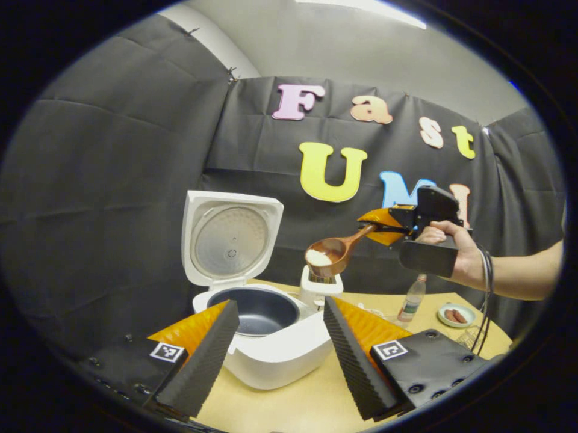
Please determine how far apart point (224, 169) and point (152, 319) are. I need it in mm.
989 mm

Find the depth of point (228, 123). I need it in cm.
99.0 cm

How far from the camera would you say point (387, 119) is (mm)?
900 mm

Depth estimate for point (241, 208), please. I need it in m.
0.415 m

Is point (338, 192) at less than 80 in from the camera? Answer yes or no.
yes

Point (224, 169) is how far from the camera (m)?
0.988 m

